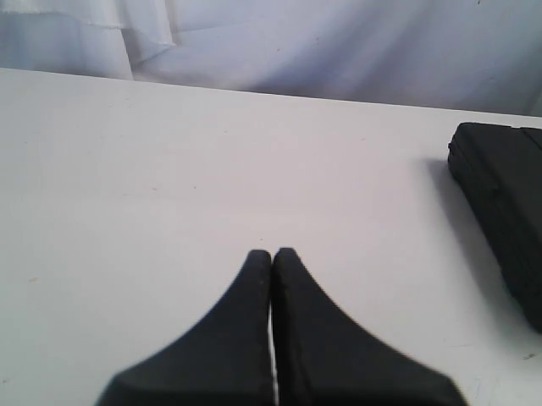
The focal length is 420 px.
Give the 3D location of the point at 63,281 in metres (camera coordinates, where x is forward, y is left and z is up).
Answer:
(0.340, 0.166, -0.078)

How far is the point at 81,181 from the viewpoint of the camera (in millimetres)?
454

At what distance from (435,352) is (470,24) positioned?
2.222ft

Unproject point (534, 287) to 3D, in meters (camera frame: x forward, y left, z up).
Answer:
(0.301, -0.190, -0.074)

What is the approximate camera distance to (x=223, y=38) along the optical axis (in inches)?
31.57

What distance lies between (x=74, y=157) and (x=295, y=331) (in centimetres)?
48.4

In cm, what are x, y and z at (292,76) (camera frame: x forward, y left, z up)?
(82.6, -4.6, 21.3)

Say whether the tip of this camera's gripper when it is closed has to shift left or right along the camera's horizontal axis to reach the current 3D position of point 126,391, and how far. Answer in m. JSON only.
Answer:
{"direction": "left", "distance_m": 0.019}

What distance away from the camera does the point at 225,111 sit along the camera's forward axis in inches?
24.53

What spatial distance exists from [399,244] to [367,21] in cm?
52.1

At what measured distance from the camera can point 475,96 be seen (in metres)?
0.85

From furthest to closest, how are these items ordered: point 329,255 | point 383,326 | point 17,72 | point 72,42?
point 72,42, point 17,72, point 329,255, point 383,326

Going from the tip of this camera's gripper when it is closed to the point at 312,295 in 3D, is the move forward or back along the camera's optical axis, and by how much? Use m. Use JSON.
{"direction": "back", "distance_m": 0.031}

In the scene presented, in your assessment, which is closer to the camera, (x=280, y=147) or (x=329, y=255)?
(x=329, y=255)

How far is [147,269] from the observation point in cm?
35.5

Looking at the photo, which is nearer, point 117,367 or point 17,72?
point 117,367

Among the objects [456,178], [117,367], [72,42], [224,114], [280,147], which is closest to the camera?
[117,367]

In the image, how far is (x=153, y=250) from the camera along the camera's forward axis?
1.223 feet

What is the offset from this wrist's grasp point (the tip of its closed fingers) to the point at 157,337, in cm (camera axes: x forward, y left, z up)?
(18.2, 8.2, -7.9)

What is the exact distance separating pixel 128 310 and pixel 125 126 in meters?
0.31

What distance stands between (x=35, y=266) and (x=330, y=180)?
0.30m

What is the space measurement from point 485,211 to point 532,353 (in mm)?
133

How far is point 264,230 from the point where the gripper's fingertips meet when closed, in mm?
284

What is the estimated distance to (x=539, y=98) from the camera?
83.8 centimetres

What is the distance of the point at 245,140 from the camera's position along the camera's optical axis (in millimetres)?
550

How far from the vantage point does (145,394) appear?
5.0 cm

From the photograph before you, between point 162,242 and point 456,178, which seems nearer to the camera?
point 162,242
